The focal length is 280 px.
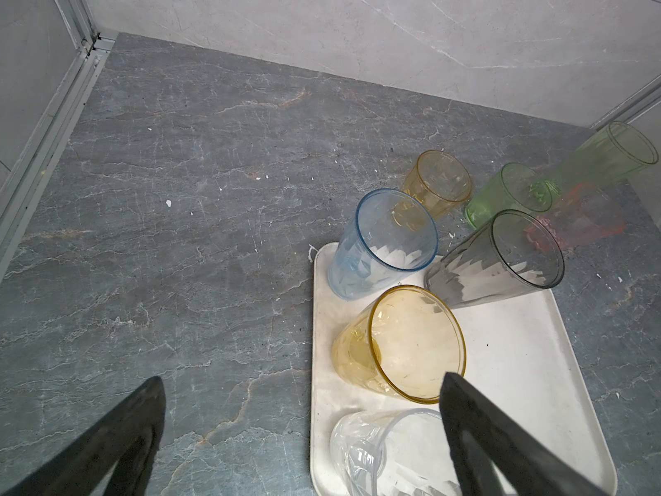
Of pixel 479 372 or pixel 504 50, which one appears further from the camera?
pixel 504 50

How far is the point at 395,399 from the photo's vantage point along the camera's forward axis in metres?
0.35

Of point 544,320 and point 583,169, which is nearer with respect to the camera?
point 544,320

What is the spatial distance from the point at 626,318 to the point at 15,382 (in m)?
0.84

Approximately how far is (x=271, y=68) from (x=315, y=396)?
532 millimetres

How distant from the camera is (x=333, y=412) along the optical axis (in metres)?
0.32

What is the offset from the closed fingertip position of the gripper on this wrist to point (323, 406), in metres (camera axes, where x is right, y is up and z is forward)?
(0.001, -0.118, 0.224)

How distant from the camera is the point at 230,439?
0.28m

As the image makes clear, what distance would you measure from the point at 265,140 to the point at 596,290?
61.2cm

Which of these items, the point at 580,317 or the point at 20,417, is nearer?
the point at 20,417

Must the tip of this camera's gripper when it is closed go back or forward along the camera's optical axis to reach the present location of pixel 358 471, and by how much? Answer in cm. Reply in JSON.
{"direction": "forward", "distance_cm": 12.5}

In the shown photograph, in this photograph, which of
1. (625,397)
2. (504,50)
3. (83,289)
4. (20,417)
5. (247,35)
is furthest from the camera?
(504,50)

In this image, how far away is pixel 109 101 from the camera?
0.39 metres

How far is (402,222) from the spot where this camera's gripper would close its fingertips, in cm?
23.8

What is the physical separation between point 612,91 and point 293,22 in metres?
0.75

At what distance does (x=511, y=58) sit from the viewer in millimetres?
601

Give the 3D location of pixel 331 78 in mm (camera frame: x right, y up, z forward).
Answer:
(-1, 323, 555)

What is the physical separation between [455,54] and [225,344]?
2.165ft

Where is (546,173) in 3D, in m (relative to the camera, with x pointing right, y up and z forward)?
(0.449, 0.147, 0.624)

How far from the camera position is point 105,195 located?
33.6 centimetres

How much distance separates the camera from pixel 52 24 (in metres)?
0.40

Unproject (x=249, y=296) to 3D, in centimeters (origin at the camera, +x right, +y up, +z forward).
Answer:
(-10.4, -5.7, 34.3)

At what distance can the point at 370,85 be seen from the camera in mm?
581

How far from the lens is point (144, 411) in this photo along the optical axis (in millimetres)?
80

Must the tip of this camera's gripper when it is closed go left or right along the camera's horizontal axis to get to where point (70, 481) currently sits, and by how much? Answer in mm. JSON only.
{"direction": "left", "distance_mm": 45}

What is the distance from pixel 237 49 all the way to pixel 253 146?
229mm

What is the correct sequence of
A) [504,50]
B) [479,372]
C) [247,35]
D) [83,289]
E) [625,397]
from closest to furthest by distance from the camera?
[83,289] → [479,372] → [625,397] → [247,35] → [504,50]
